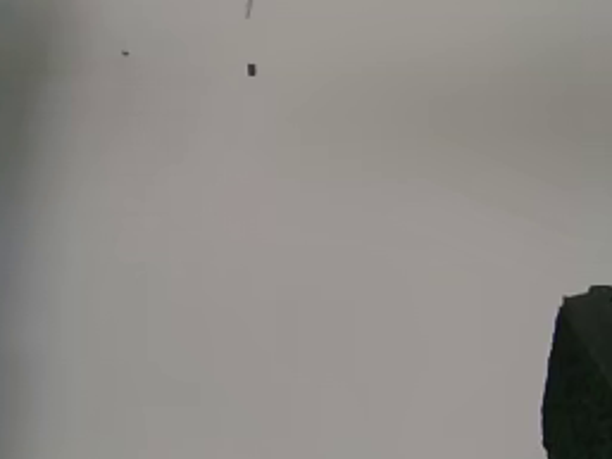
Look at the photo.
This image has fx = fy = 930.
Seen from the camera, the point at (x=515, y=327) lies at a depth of 40.0 cm.
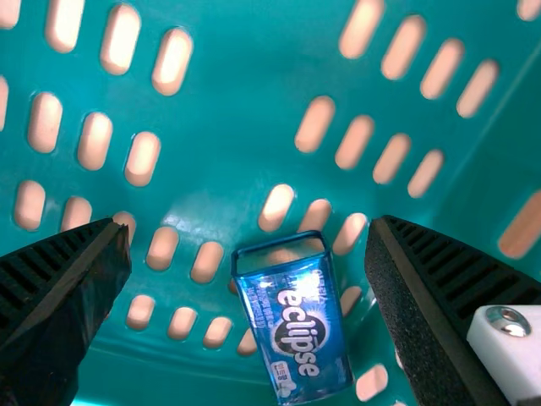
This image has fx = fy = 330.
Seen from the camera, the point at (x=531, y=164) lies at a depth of 11.7 cm.
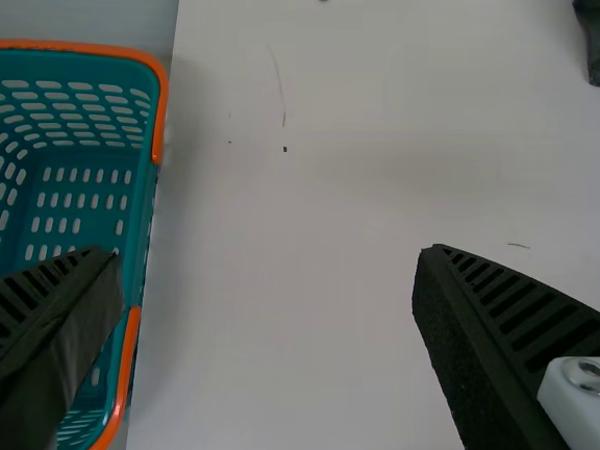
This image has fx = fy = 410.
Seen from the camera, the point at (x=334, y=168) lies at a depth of 42.3 cm.
